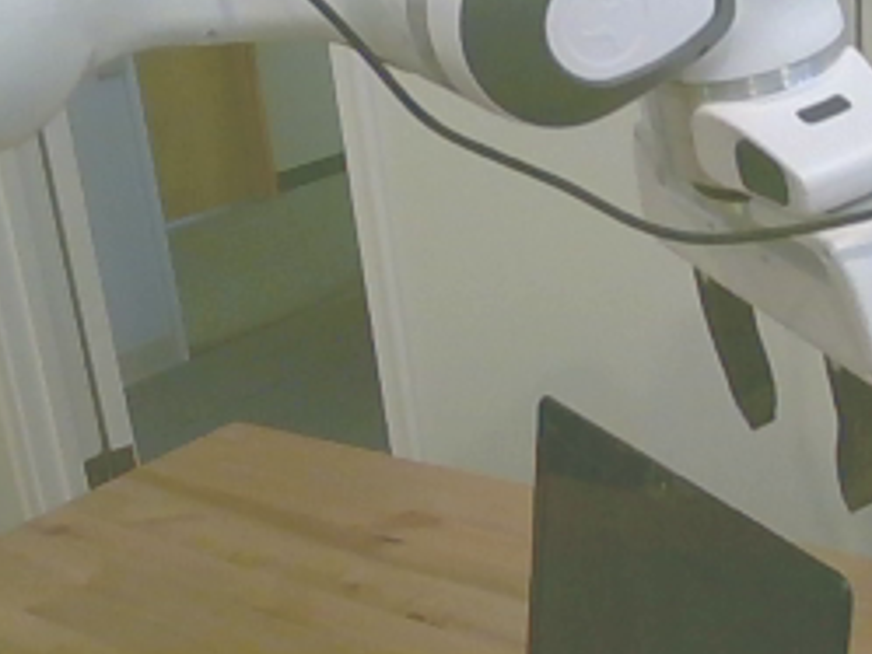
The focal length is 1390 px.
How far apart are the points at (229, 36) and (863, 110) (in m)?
0.25
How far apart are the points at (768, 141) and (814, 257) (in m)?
0.06
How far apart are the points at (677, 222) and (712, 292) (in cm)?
4.1
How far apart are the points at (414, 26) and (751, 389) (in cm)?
28.7
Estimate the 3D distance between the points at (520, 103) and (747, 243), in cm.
16.0
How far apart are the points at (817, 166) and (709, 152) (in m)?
0.06
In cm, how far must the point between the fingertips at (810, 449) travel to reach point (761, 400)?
4.1
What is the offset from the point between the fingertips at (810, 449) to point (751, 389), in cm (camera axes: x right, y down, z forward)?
-2.3, -2.7, 2.5
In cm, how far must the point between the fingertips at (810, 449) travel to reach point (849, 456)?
6.1
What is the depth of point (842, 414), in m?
0.60
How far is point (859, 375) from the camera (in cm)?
58.4
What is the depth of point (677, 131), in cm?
57.0
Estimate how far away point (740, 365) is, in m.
0.69
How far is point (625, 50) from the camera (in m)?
0.49
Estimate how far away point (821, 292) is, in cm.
56.3
